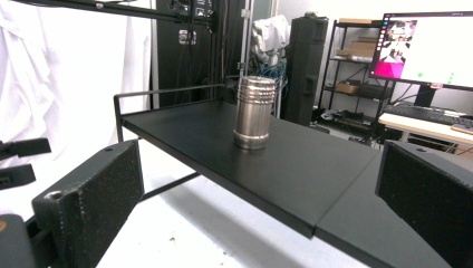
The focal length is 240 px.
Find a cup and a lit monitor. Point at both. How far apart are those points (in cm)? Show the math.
Cup: at (254, 112), depth ≈ 26.9 cm
Lit monitor: at (430, 47), depth ≈ 125.1 cm
Gap in the image plane ≈ 107.4 cm
Depth gap = 125.1 − 26.9 = 98.2 cm
Distance = √(gap in the image plane² + depth gap²) = √(107.4² + 98.2²) = 145.5 cm
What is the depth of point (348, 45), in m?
2.965
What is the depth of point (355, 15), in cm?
270.9
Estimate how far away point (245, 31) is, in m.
2.418
